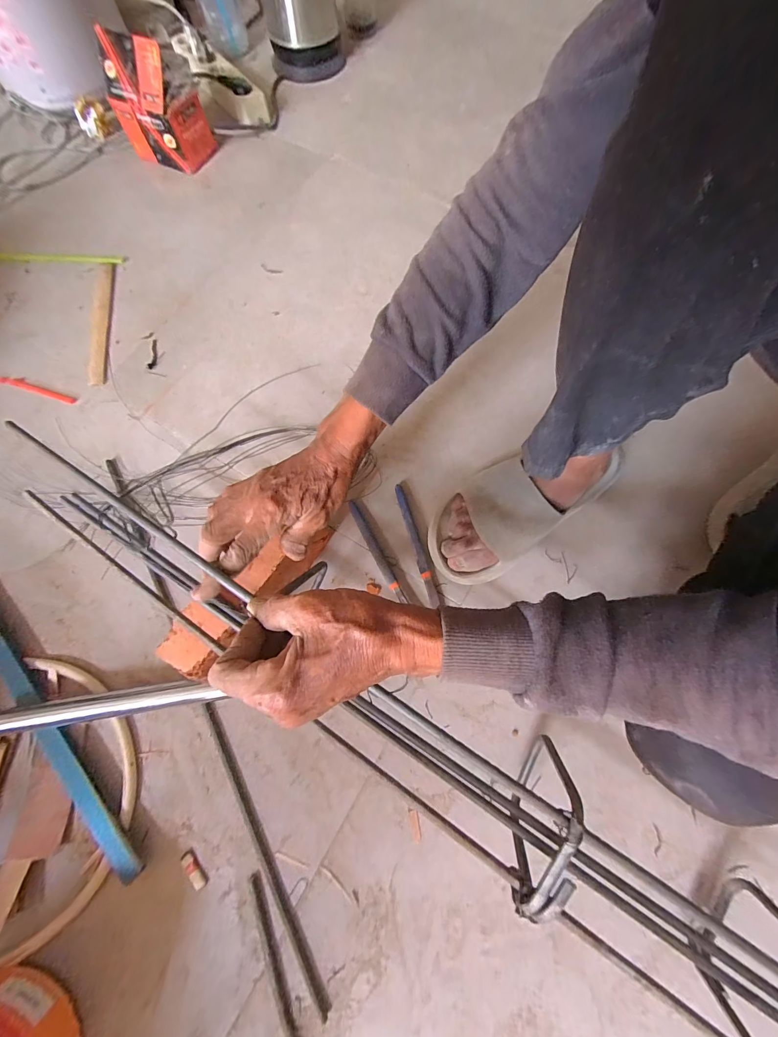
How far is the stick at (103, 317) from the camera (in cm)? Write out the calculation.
Opposite edges: (106, 264), (96, 386)
Real span ≈ 19.3 cm
Span in the image = √((106 − 96)² + (386 − 264)²) = 122 px
Focal length ≈ 370 px
Distance from the camera = focal length × real span / span in the image = 370 × 19.3 / 122 = 58.5 cm
